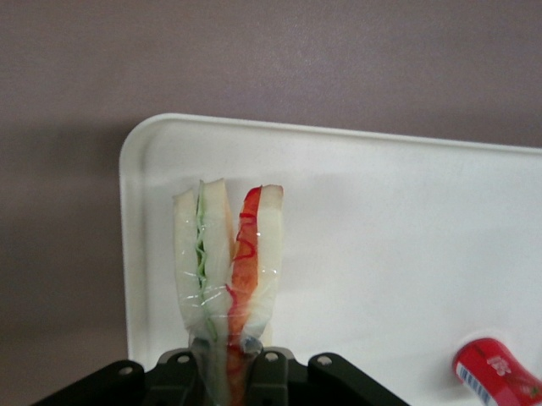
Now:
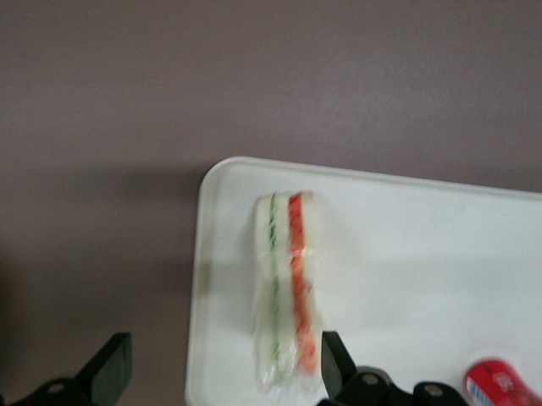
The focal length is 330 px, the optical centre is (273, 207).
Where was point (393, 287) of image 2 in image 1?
[377, 269]
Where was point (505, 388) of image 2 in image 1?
[501, 374]
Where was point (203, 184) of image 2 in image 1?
[124, 151]
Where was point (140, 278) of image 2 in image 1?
[54, 281]
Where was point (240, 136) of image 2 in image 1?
[172, 83]
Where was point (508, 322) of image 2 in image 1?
[504, 299]
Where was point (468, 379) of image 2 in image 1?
[458, 364]
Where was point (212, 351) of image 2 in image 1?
hidden
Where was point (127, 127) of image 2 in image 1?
out of view
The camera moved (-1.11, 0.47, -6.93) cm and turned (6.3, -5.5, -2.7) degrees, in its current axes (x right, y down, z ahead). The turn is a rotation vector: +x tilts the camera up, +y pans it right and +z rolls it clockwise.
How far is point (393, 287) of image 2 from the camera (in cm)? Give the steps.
Match in image 1: (377, 269)
Lens distortion: small
Without the rotation = (377, 269) rotated by (-6.3, 5.5, 2.7) degrees = (412, 317)
Parallax in y = 317 − 287 = 30 px
Pixels from centre = 317 − 207 = 110 px
Depth = (focal length × move down − pixels from centre × move ahead) / parallax = (330 × 0.47 − 110 × (-6.93)) / 30 = (155.1 − (-762.3)) / 30 = 917.4 / 30 = 30.6 cm
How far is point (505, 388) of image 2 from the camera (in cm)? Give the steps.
Match in image 1: (501, 374)
Lens distortion: small
Without the rotation = (501, 374) rotated by (-6.3, 5.5, 2.7) degrees = (560, 452)
Parallax in y = 452 − 388 = 64 px
Pixels from centre = 452 − 207 = 245 px
Depth = (focal length × move down − pixels from centre × move ahead) / parallax = (330 × 0.47 − 245 × (-6.93)) / 64 = (155.1 − (-1697.85)) / 64 = 1852.95 / 64 = 29.0 cm
